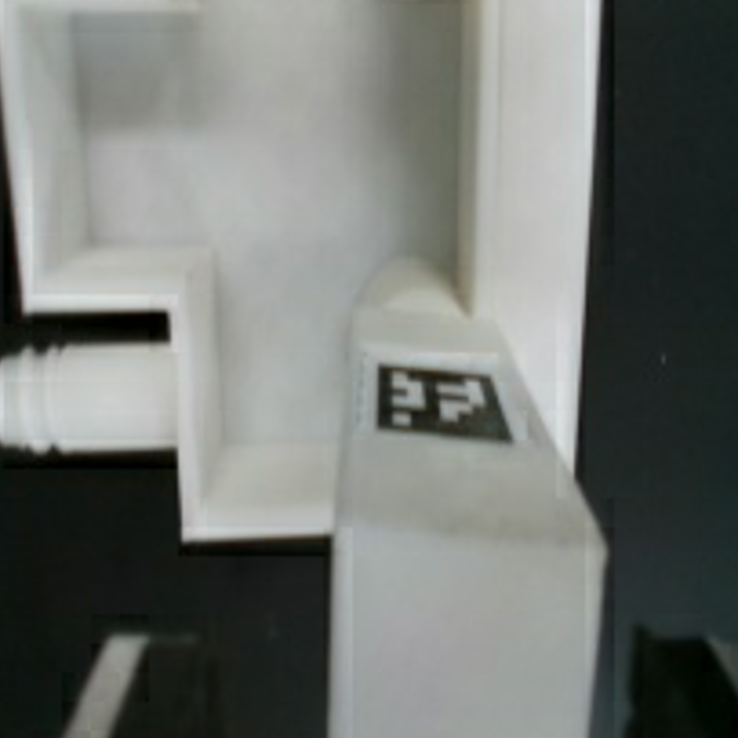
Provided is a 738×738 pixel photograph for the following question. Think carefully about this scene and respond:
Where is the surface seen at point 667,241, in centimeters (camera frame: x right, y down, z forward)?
(8.1, -1.9, 15.4)

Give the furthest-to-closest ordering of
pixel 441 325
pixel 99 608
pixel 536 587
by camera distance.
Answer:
pixel 99 608 > pixel 441 325 > pixel 536 587

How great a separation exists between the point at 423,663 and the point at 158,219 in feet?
0.359

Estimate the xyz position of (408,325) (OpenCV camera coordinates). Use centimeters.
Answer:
(0.8, -0.5, 11.8)

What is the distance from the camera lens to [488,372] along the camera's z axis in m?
0.102

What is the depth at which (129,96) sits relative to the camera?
5.65 inches

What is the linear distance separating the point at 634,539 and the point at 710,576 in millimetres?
25

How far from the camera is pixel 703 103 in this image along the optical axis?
0.487 feet

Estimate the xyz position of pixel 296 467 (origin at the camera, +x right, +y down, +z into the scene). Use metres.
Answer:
(-0.019, 0.014, 0.149)

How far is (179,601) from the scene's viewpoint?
6.61 inches

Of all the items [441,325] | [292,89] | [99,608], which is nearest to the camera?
[441,325]

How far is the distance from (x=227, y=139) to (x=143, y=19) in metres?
0.024

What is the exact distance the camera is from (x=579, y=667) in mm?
66

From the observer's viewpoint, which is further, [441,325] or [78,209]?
[78,209]

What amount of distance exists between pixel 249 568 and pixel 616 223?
0.379 ft

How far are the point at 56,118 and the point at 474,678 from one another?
4.81 inches

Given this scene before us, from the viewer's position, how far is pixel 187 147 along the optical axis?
0.478ft

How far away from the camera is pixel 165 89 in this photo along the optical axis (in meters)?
0.144

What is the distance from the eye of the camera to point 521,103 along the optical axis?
11.9cm

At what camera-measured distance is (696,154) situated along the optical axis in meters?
0.150

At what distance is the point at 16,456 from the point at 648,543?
179mm

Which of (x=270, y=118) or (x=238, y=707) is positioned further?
(x=238, y=707)
